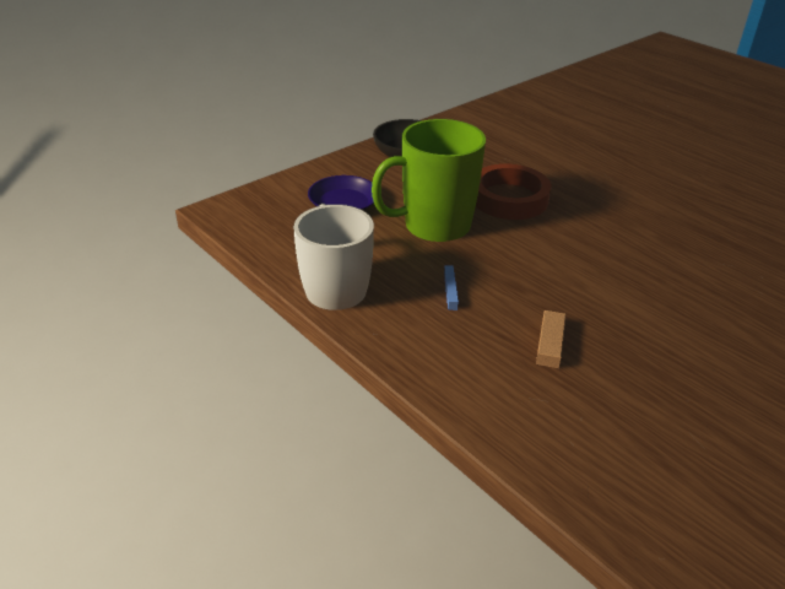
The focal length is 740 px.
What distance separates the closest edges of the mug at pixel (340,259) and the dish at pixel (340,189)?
Around 6.8cm
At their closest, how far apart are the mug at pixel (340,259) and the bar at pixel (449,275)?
Around 8.2cm
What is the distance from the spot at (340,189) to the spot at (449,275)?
Around 23.0cm
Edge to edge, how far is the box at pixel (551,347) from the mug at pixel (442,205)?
Around 16.5cm
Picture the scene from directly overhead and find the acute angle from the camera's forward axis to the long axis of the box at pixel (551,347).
Around 14°
